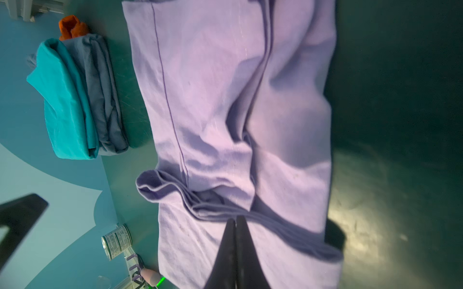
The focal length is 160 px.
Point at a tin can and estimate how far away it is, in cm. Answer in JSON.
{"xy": [116, 241], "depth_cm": 50.9}
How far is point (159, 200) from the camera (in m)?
0.174
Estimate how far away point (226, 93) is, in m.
0.109
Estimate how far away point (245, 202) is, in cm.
13.4
